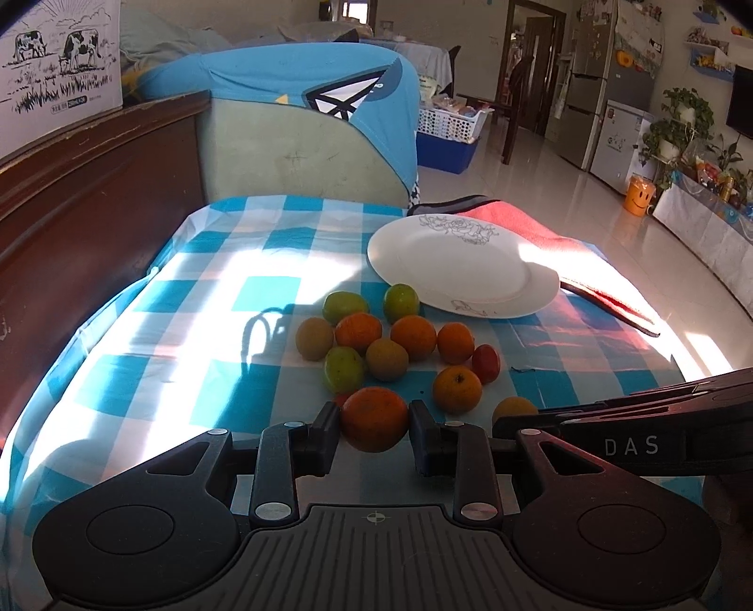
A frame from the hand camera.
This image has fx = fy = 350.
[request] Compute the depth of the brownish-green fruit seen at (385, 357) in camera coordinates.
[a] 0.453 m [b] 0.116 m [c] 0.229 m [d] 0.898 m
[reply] c
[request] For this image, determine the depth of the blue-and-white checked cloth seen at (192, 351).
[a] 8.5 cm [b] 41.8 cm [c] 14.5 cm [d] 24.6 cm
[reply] d
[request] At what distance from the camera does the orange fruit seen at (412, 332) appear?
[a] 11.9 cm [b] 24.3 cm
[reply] b
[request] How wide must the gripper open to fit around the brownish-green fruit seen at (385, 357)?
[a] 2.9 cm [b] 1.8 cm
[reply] a
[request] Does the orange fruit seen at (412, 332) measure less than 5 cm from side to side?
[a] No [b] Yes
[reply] b
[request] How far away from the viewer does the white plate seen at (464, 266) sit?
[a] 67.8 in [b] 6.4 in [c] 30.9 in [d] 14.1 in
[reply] d
